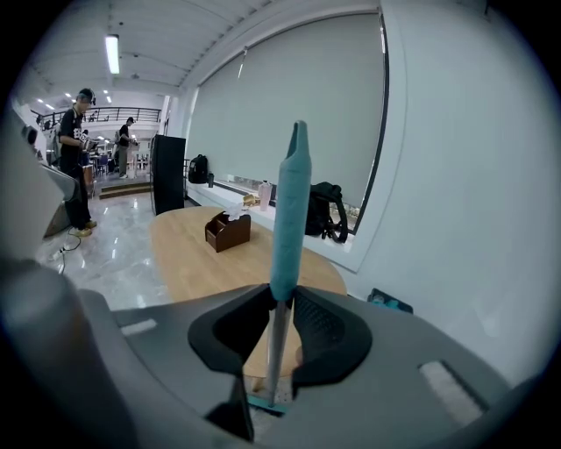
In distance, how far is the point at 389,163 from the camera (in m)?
0.509

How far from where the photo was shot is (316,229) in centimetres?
80.9

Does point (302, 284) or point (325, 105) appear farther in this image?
point (325, 105)

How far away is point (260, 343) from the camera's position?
0.210 meters

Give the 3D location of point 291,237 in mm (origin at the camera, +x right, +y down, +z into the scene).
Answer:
(6, 10, 91)

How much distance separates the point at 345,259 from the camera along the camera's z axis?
2.418 ft

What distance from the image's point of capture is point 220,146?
160.7 centimetres

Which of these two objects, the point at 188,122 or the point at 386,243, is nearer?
the point at 386,243

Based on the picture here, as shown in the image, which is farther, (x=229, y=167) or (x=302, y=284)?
(x=229, y=167)

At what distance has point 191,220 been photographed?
0.628m

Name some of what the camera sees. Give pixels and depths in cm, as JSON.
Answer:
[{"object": "teal broom", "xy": [289, 203], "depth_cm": 8.7}]

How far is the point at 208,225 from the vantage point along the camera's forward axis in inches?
18.81

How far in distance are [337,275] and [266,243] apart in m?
0.310

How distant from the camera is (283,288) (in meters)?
0.096

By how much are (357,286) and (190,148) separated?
3.495 m

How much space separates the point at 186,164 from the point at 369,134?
284.7 cm

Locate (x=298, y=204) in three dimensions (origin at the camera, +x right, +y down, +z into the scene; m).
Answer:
(0.010, -0.012, 0.087)

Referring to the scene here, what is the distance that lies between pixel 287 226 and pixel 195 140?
3117 mm
